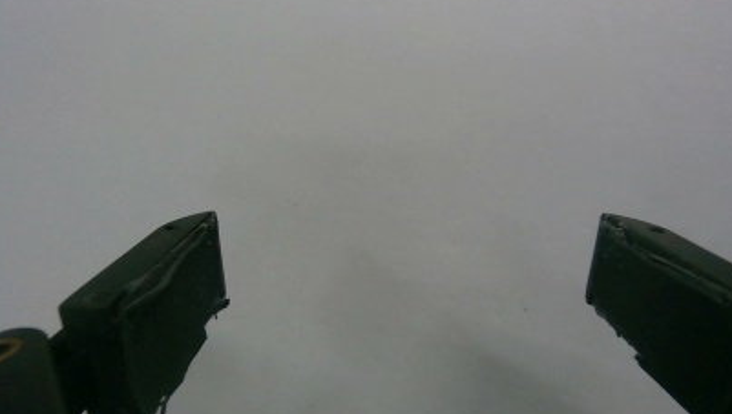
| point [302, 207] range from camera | 15.5 centimetres |
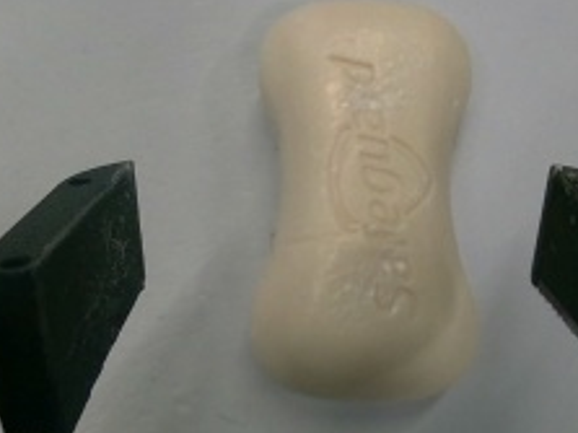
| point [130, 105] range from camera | 15.4 centimetres |
